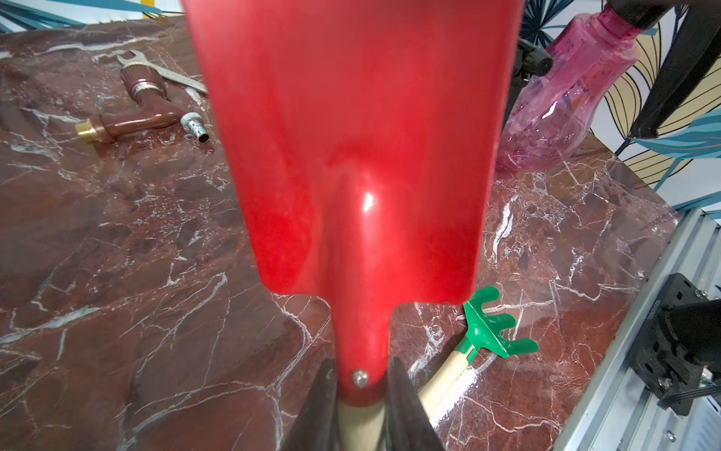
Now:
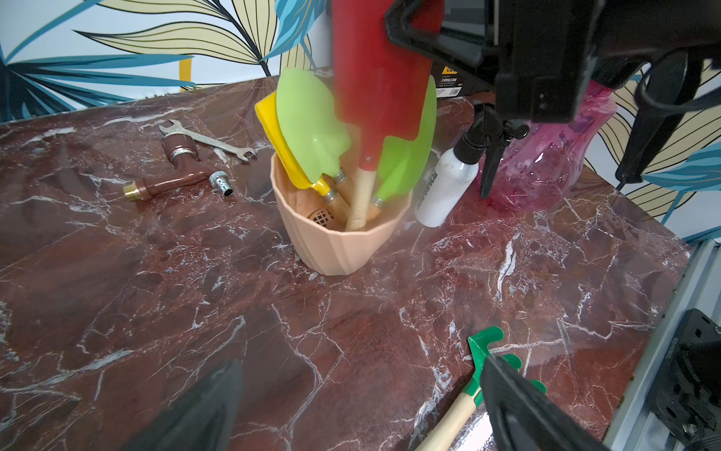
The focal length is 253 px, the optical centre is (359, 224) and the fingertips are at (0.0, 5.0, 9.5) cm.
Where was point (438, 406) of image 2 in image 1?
[429, 364]
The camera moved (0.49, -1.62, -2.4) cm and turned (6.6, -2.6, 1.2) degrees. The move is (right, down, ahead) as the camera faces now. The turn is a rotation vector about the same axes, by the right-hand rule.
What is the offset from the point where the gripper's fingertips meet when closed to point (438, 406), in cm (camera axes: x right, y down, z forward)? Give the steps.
Match in image 1: (429, 364)
Lens distortion: small
With the camera's turn undone = (429, 364) rotated by (-6.6, 2.6, -1.2) degrees = (451, 406)
Disparity in x = 451 - 438 = 13 px
Pixels from centre = 451 - 359 = 92 px
Depth = (focal length × move right - pixels from centre × move ahead) / disparity = (253 × 0.49 - 92 × (-2.4)) / 13 = (123.97 - (-220.8)) / 13 = 344.77 / 13 = 26.5 cm
Right of the camera ≈ 8.2 cm
Down from the camera ≈ 17.9 cm
Offset = (right, down, depth) - fingertips = (8.2, 17.9, 26.5) - (0.0, 5.0, 9.5) = (8.2, 12.9, 17.0) cm
Between the fingers? no
